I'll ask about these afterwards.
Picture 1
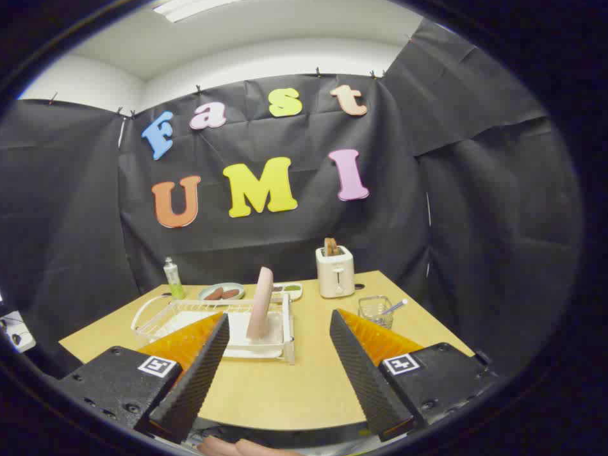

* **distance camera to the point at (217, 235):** 39 inches
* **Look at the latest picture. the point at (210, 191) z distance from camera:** 38 inches
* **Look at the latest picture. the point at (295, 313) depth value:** 23 inches
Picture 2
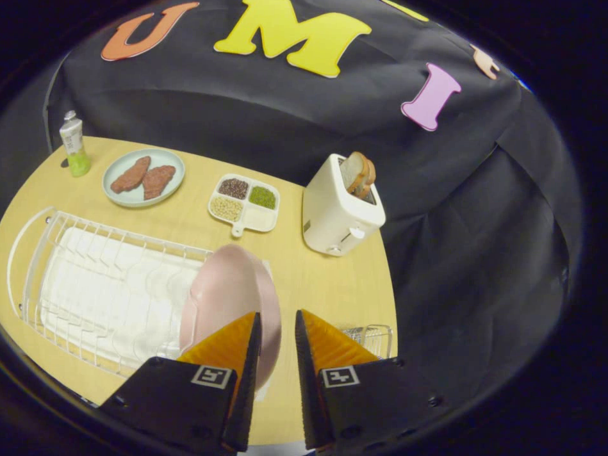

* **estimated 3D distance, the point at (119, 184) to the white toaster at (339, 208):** 20 inches
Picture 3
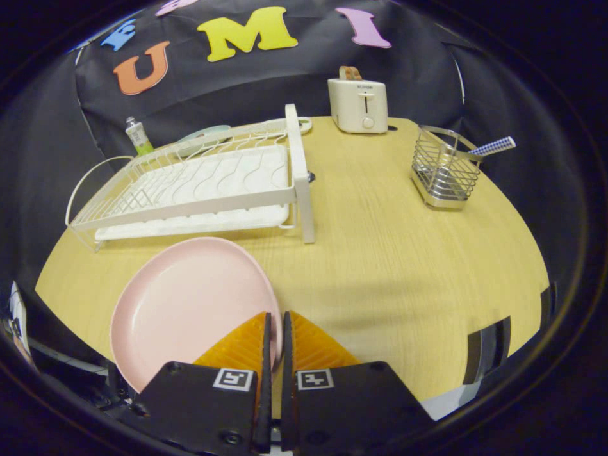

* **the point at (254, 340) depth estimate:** 4 inches
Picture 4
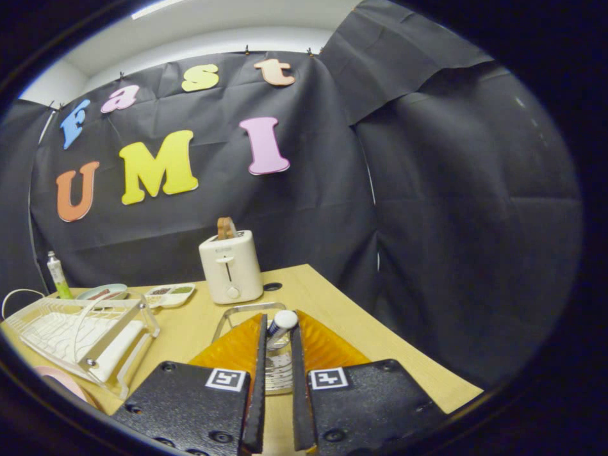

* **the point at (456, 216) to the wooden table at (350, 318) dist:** 17 inches
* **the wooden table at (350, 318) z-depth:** 13 inches
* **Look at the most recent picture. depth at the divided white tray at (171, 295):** 18 inches
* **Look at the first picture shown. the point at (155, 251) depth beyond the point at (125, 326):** 20 inches
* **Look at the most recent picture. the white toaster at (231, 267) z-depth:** 16 inches
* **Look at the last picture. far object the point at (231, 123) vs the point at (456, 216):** The point at (231, 123)
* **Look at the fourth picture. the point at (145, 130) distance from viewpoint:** 24 inches
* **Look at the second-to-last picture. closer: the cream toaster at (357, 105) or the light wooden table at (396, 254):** The light wooden table
